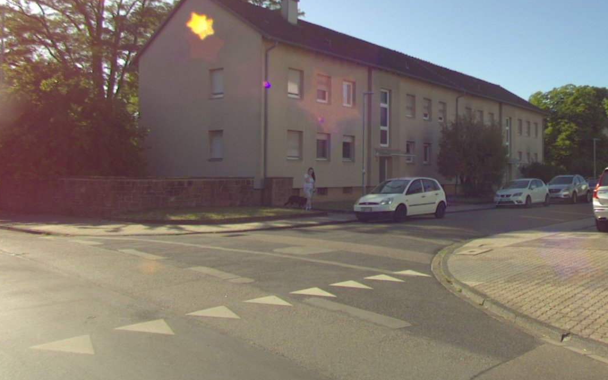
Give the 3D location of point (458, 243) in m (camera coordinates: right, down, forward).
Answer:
(3.69, 1.25, 13.25)

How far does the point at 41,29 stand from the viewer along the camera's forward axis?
32.5 meters

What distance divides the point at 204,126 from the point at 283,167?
441 cm

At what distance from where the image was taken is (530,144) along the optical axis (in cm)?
4869

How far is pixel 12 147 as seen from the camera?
23.2m

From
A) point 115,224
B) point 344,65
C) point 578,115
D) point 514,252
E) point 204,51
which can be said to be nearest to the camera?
point 514,252

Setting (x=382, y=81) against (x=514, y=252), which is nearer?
(x=514, y=252)

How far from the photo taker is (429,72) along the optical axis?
39.3m

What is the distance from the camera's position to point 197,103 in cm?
2730

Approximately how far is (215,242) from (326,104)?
52.5 feet

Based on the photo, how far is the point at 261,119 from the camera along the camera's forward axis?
24.5 m

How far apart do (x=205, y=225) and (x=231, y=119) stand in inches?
363

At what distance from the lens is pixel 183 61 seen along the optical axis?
1099 inches

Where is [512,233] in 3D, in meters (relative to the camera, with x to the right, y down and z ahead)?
(5.63, 1.17, 14.83)

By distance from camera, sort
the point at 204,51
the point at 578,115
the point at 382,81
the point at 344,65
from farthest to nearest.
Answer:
1. the point at 578,115
2. the point at 382,81
3. the point at 344,65
4. the point at 204,51

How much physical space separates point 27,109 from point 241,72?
28.3ft

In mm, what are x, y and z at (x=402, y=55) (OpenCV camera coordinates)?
(7355, -9735, 41019)

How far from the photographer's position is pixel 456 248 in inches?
477

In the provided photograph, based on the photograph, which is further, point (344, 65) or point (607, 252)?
point (344, 65)

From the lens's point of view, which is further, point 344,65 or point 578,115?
point 578,115

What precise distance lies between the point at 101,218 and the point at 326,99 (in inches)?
500

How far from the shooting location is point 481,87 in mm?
46469

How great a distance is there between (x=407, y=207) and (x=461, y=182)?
15.7 metres
